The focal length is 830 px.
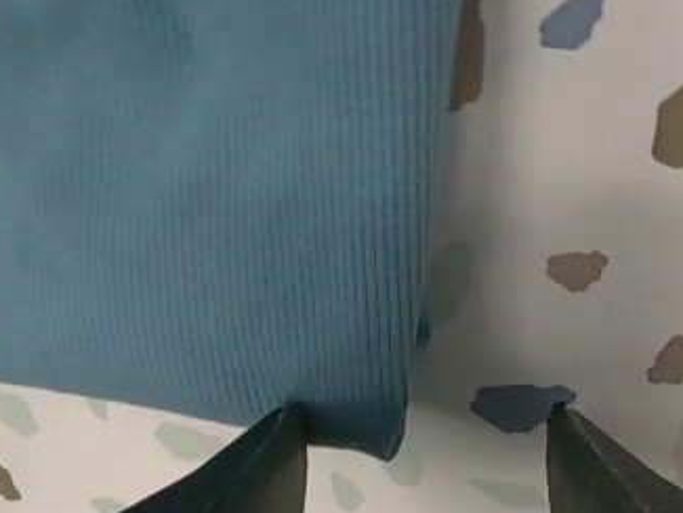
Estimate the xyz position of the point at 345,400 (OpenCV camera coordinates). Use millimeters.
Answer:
(1, 26, 150)

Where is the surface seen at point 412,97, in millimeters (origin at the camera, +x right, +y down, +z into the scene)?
(11, -24, 129)

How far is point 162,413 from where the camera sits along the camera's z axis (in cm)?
18.5

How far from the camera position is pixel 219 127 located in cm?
14.5

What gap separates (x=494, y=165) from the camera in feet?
0.45

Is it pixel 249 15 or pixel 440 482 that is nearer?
pixel 249 15

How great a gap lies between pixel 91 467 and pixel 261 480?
10.6 cm

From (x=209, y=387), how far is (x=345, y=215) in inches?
1.86

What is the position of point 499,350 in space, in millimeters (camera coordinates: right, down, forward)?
(29, 17, 149)

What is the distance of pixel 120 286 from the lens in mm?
163

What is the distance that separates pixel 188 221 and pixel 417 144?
0.151ft

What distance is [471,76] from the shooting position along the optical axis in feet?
0.43

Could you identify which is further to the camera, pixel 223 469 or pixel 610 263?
pixel 610 263

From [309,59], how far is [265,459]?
6.2cm

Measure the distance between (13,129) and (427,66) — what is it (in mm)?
82

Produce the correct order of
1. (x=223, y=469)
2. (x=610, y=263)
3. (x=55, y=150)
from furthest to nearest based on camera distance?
(x=55, y=150) > (x=610, y=263) > (x=223, y=469)

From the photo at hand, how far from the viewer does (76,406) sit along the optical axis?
0.19 meters

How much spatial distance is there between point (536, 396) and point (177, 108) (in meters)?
0.08

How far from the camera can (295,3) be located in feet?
0.43

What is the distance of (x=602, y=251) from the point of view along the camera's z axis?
0.443 ft

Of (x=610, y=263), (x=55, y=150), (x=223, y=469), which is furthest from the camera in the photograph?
(x=55, y=150)

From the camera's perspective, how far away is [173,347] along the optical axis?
0.16 meters

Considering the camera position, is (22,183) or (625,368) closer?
(625,368)
